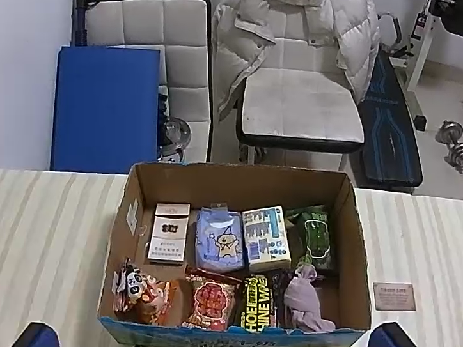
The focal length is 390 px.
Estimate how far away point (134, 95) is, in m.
1.020
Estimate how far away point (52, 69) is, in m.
0.935
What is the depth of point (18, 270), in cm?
58.8
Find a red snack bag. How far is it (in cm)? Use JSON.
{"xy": [208, 303], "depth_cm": 52.4}
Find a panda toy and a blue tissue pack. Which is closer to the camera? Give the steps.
Panda toy: pixel (133, 282), depth ≈ 51.1 cm
Blue tissue pack: pixel (220, 239), depth ≈ 58.4 cm
Depths: 51.1 < 58.4
Closer: panda toy
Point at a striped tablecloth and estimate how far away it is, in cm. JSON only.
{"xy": [16, 250], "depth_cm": 61.0}
